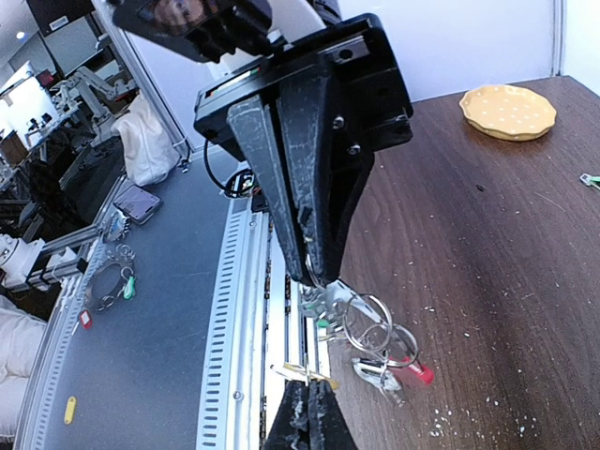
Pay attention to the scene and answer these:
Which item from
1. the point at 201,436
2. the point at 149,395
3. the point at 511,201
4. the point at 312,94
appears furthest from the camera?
the point at 511,201

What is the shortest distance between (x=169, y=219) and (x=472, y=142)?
59.8cm

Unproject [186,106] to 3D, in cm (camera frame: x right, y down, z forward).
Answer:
(-28.3, -27.8, 69.3)

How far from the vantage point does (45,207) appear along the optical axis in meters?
1.64

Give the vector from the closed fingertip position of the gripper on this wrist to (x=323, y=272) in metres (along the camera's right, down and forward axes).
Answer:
(0.005, -0.037, 0.021)

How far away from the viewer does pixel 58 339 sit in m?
0.47

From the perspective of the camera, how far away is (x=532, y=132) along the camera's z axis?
445 millimetres

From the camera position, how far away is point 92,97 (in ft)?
3.37

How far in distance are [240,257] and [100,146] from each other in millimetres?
1107

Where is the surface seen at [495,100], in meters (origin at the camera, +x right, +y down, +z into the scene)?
(0.390, -0.248, 0.538)

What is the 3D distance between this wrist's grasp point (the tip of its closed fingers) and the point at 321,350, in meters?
0.27

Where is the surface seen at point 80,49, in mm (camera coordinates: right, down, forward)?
(-3179, -2456, 3273)

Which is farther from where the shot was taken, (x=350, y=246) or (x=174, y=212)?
(x=174, y=212)

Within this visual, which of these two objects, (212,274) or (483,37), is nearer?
(212,274)

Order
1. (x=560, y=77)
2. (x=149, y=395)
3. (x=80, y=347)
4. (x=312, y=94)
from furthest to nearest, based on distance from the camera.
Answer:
1. (x=560, y=77)
2. (x=80, y=347)
3. (x=149, y=395)
4. (x=312, y=94)

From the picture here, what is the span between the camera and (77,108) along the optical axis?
303.1cm

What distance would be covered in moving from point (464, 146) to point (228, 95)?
0.48m

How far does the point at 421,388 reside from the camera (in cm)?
27.6

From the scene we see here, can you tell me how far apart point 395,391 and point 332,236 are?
0.24m

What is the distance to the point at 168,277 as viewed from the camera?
495 mm

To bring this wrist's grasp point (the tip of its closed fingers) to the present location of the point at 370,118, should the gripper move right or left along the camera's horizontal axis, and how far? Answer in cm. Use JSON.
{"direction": "right", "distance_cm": 3.1}

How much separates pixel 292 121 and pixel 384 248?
0.32 meters

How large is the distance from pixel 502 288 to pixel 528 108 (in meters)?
0.41

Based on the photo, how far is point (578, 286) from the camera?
0.27 meters

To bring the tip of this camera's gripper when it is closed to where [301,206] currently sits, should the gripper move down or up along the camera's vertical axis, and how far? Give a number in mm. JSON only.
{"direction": "up", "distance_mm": 60}

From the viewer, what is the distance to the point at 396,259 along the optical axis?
39.3 cm
